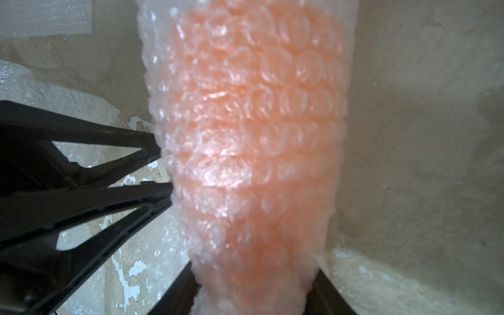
Which way to the bubble wrap located at 46,15 from the tool tip, left or right?
left
With 60 centimeters more along my pointing direction, would I still be short of the bubble wrap located at 46,15? Reply YES or NO.
NO
Tell me the up/down offset of the bubble wrap located at 46,15 relative to the end effector's line of sight in the wrist image. (in centimetres)
up by 15 centimeters
